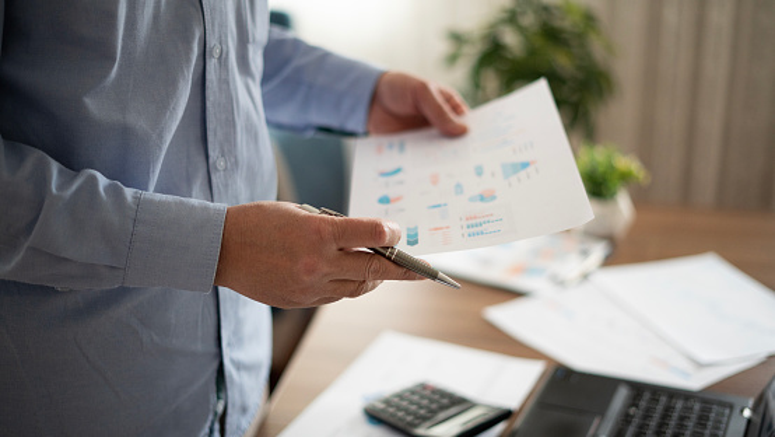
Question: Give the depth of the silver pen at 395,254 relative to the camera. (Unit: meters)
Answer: ~0.885 meters

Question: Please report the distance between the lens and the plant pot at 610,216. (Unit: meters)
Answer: ~1.583 meters

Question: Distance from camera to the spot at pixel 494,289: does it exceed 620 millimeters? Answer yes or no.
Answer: Yes

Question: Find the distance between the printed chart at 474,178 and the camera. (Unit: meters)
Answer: ~1.051 meters

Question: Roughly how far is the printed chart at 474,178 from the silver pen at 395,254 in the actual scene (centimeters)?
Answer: ~19.7 centimeters

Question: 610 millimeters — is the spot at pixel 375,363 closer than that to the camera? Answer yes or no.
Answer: No

